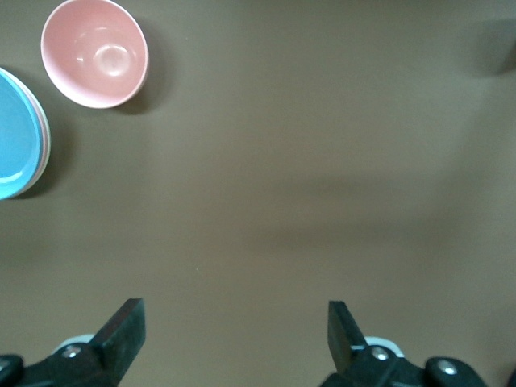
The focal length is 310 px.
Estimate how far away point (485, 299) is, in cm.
55.0
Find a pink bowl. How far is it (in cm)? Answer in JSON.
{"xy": [93, 44], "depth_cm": 43.5}
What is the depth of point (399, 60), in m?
0.46
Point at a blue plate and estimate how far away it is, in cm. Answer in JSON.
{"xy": [20, 126], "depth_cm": 44.8}
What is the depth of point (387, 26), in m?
0.45
